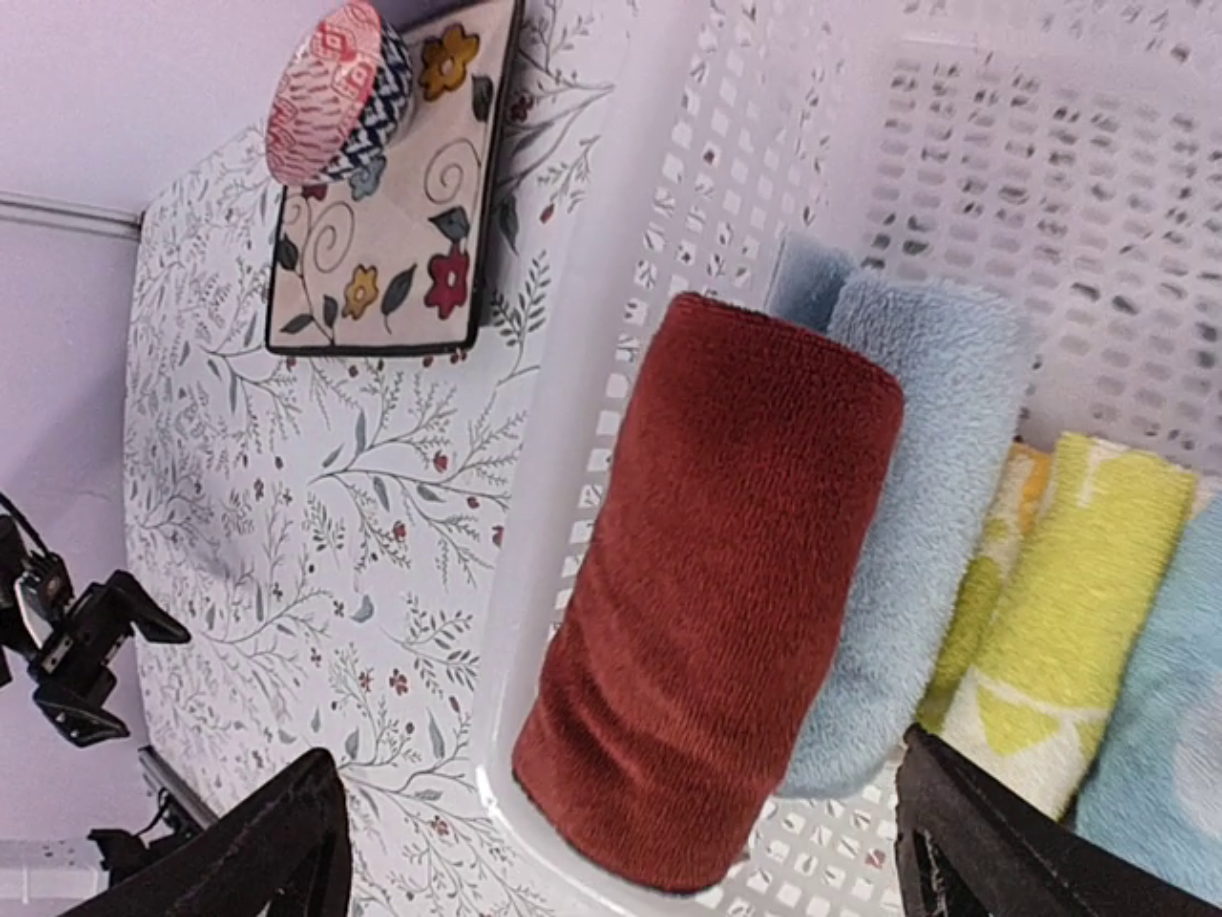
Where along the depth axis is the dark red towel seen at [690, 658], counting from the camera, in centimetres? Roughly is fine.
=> About 14 cm
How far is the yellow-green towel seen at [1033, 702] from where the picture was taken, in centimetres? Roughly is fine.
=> About 14 cm
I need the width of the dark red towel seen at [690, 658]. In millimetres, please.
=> About 63 mm
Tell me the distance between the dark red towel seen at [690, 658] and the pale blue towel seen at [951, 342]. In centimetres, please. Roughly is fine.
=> About 10 cm
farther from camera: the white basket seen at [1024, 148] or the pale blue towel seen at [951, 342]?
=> The white basket
